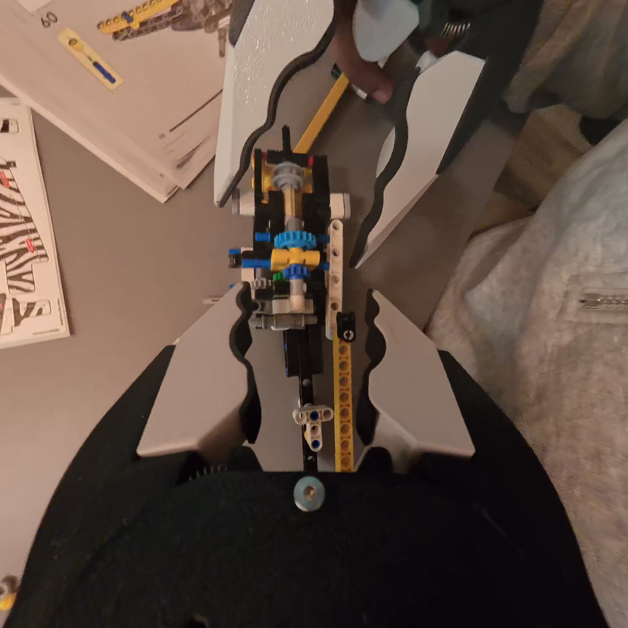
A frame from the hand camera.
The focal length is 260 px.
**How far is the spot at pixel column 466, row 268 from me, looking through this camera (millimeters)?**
Approximately 227 millimeters.

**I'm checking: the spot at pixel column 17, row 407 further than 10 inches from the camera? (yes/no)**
No.

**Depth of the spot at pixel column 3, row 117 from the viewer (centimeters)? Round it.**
Approximately 15 centimeters.

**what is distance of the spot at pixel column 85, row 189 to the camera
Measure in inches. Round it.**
Approximately 6 inches.

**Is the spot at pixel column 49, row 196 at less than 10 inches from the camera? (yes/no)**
Yes.

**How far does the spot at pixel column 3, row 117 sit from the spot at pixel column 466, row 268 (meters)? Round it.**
Approximately 0.33 meters.

